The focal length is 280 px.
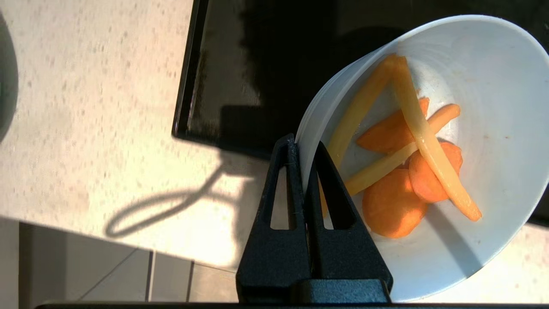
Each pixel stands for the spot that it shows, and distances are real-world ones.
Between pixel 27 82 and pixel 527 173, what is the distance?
0.370m

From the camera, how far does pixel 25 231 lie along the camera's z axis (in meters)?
0.333

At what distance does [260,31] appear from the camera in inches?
8.21

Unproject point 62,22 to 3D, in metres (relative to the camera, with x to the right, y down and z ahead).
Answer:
(-0.173, -0.112, 0.224)

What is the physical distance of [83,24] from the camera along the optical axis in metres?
0.223

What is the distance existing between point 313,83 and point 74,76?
20.0 cm

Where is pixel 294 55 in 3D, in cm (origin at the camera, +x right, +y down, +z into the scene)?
(1.4, -7.9, 21.0)

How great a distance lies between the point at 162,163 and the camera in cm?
24.3

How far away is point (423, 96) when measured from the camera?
0.176 meters

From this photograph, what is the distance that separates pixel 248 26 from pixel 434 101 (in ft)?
0.462

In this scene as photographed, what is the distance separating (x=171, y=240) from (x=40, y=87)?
173 mm

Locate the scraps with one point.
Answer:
[408,171]

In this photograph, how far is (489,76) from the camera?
15.1cm

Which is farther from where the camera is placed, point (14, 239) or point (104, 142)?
point (14, 239)

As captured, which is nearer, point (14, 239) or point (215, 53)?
point (215, 53)

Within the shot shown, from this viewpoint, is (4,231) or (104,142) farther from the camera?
(4,231)

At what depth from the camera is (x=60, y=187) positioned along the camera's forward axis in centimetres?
25.3

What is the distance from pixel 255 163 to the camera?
237mm
